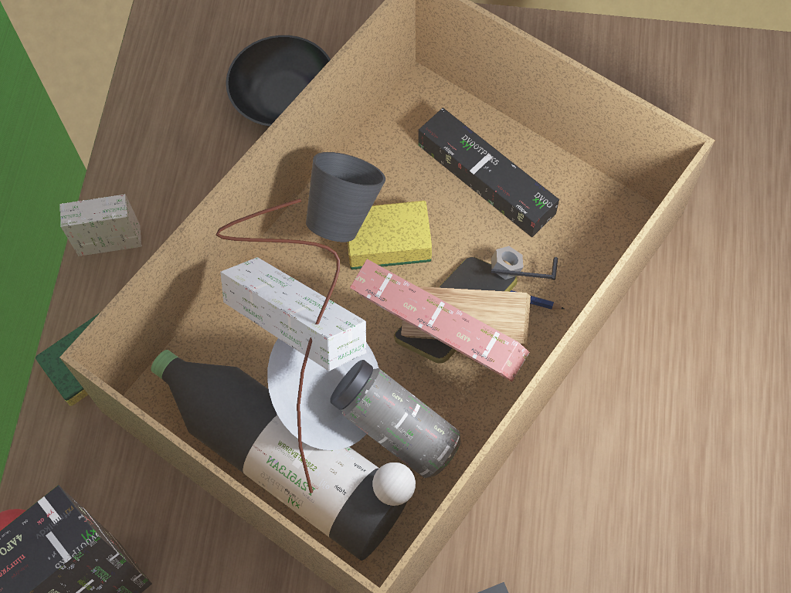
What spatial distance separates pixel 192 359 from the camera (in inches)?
52.36

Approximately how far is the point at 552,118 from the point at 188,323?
0.498 metres

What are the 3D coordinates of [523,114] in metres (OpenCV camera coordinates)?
(0.158, -0.225, 1.432)

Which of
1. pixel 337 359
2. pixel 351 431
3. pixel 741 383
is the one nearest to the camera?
pixel 337 359

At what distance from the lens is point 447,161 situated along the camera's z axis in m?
1.411

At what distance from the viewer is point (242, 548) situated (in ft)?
4.075

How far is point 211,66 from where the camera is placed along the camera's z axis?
4.925 ft

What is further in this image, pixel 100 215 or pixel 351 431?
pixel 100 215

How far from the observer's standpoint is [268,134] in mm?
1257

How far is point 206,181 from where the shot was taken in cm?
143.0

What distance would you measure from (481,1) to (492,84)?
1.173 meters

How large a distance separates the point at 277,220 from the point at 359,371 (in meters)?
0.295

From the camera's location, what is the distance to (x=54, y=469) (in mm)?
1282

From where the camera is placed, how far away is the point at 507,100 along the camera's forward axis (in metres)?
1.430

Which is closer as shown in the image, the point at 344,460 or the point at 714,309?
the point at 344,460

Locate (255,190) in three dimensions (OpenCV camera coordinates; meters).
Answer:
(-0.158, -0.120, 1.304)

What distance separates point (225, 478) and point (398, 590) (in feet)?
0.652
